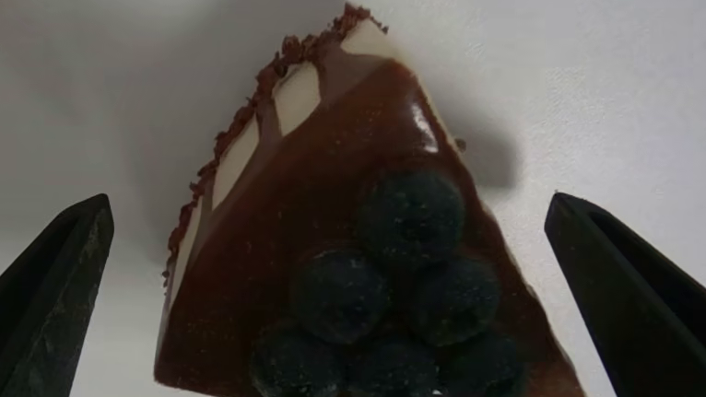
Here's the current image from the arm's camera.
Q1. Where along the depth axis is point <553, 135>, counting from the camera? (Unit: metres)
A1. 0.144

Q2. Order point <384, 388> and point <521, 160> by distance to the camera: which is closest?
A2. point <384, 388>

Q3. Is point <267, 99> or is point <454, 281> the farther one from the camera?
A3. point <267, 99>

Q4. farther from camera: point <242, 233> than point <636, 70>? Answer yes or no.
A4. No.

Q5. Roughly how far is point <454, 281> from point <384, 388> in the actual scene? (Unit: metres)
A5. 0.021

